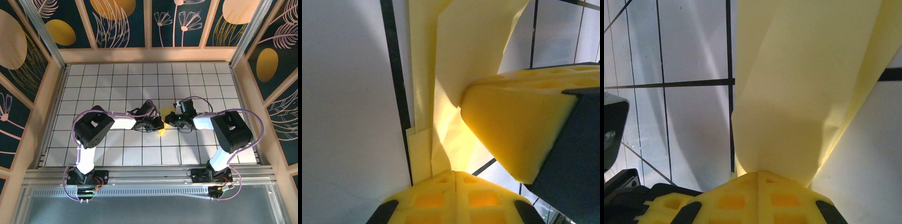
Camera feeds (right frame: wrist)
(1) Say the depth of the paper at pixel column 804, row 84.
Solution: 0.071 metres or so.
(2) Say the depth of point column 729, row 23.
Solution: 0.103 metres or so.
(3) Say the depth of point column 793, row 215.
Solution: 0.057 metres or so.
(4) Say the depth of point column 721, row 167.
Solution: 0.124 metres or so.
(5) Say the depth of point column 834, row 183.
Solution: 0.072 metres or so.
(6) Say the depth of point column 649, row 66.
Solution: 0.197 metres or so.
